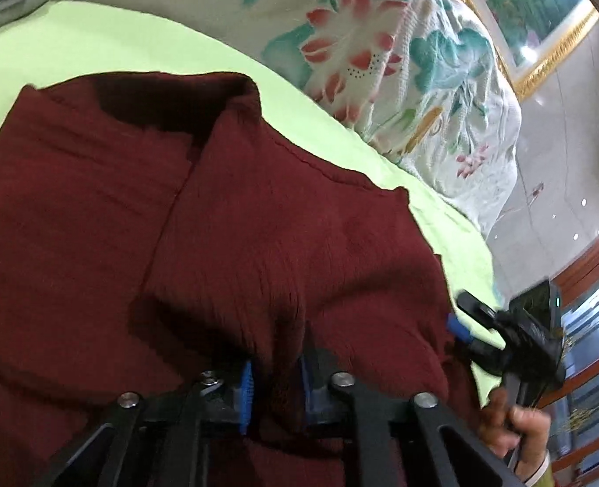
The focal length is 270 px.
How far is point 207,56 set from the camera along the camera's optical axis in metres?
0.229

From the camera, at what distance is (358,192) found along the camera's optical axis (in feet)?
0.843

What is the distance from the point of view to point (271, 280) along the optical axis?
0.331 feet

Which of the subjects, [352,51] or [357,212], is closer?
[357,212]

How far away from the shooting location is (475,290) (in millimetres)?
507

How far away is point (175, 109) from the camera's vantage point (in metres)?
0.149

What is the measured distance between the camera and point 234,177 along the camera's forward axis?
0.450 ft

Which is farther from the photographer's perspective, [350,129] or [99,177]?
[350,129]

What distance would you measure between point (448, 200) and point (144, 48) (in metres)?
0.715

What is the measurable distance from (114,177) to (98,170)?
0.011m

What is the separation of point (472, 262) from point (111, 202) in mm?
719

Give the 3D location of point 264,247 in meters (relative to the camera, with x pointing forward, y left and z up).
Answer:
(0.112, 0.015, -0.002)

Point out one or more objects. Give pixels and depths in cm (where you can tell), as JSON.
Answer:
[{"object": "dark red garment", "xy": [116, 243], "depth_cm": 10.2}, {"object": "light green sheet", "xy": [107, 46]}]

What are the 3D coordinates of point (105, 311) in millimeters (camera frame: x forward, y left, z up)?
(86, 78, -27)

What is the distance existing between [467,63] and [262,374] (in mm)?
622

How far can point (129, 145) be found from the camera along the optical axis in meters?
0.130

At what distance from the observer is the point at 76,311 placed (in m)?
0.077

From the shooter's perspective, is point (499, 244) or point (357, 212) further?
point (499, 244)
